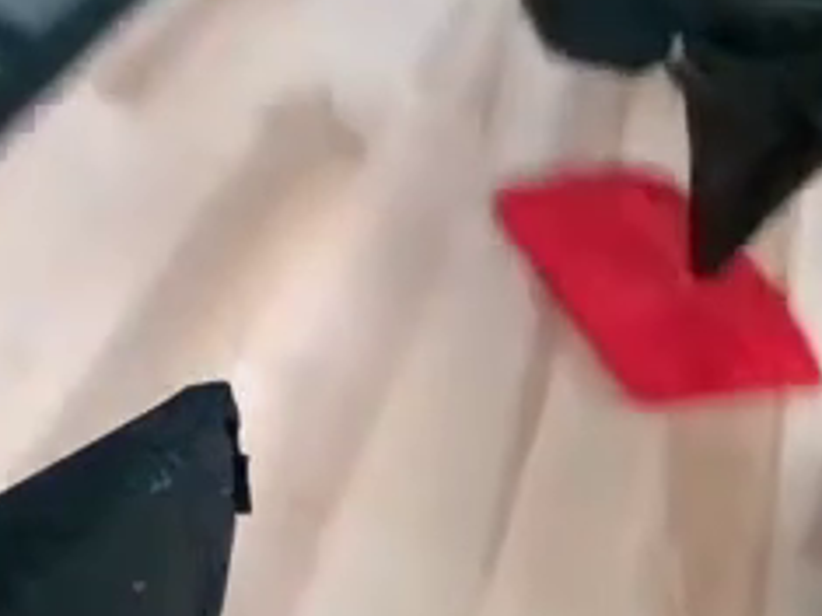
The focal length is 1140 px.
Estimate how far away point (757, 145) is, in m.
0.39
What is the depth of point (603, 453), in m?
0.36
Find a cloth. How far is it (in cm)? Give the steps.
Pixel: (659, 285)
Edge pixels: (572, 166), (743, 396)
Size in the image = √((743 − 572)² + (396 − 166)²) = 287 px
Physical size ≈ 11.2 cm
Distance = focal length × physical size ÷ size in the image = 1140 × 11.2 ÷ 287 = 44.5 cm
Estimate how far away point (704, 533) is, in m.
0.36
